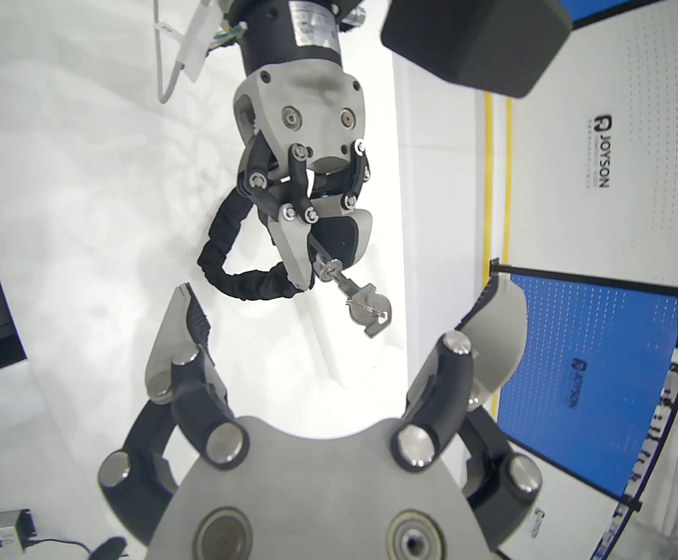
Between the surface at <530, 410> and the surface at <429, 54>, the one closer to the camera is the surface at <429, 54>.
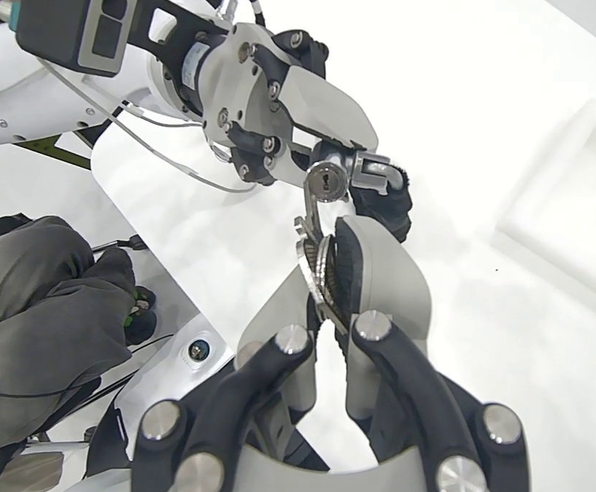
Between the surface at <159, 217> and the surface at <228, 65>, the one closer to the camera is the surface at <228, 65>.
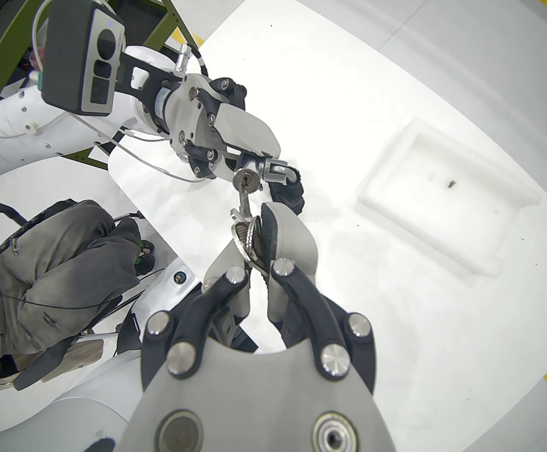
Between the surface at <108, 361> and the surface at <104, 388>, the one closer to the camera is the surface at <104, 388>.
